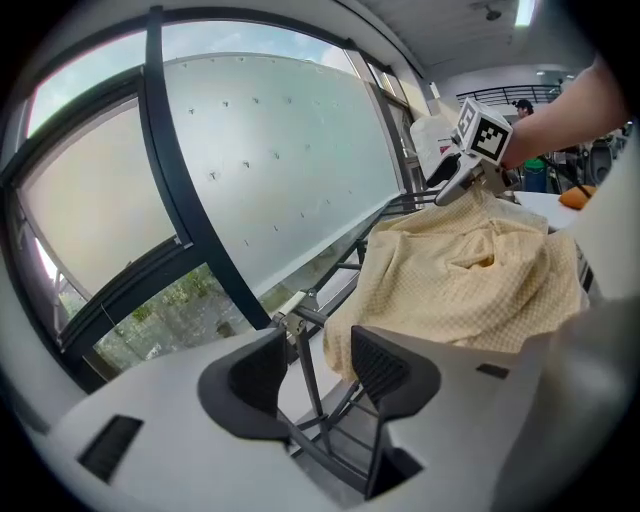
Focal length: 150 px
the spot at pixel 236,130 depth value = 48.1 centimetres
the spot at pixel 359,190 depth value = 99.5 centimetres
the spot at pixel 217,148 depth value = 45.4 centimetres
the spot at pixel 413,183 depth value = 132.8 centimetres
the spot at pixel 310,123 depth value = 69.1 centimetres
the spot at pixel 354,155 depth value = 93.3 centimetres
